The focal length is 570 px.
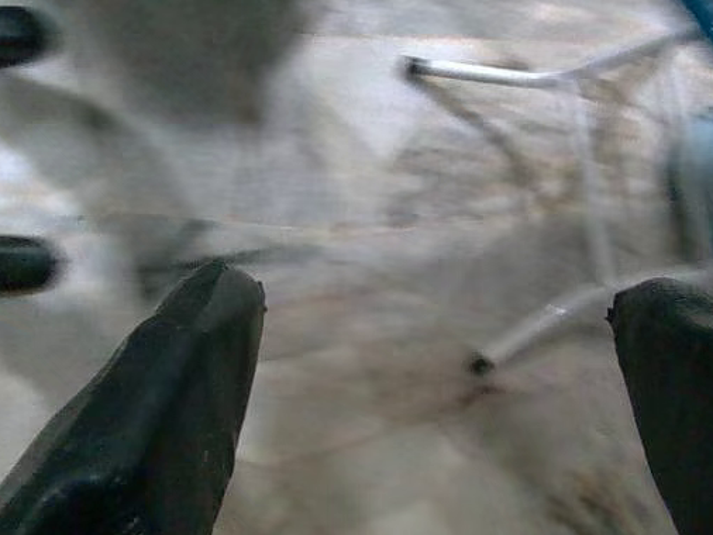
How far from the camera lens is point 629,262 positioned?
3.219ft

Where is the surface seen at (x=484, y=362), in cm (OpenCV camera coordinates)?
(19.2, 14.3, 86.6)

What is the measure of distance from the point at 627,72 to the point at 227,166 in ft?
2.377

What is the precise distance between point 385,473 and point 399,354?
0.578ft

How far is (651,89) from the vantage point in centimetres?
102.8

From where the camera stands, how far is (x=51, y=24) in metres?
0.744

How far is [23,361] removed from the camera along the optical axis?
2.327 feet

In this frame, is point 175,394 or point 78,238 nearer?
point 175,394

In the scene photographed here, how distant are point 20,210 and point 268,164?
0.306 metres

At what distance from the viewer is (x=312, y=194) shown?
2.737 ft

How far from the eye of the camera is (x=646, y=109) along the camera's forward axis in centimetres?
101.9

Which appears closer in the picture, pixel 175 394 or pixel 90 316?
pixel 175 394

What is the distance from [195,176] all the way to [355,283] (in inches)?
10.39

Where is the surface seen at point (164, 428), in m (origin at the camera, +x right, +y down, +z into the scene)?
(-0.020, 0.017, 0.062)

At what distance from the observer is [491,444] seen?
0.881 meters

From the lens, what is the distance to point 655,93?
1030 millimetres

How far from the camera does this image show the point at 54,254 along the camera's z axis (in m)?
0.712

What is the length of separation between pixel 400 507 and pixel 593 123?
2.319ft

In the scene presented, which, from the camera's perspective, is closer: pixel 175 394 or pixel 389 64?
pixel 175 394

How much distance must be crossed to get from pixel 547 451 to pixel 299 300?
1.527ft

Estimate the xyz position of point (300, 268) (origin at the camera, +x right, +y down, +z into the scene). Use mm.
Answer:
(-79, 0, 825)
